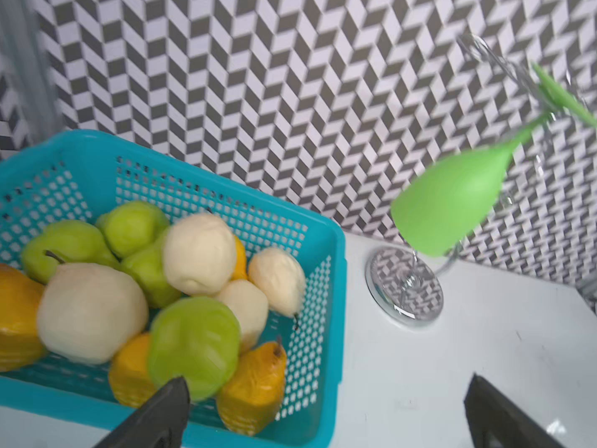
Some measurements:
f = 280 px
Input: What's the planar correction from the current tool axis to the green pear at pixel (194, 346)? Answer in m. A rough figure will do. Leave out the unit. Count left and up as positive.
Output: 0.08, -0.09
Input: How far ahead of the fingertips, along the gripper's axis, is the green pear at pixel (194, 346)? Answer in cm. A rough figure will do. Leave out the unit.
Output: 9
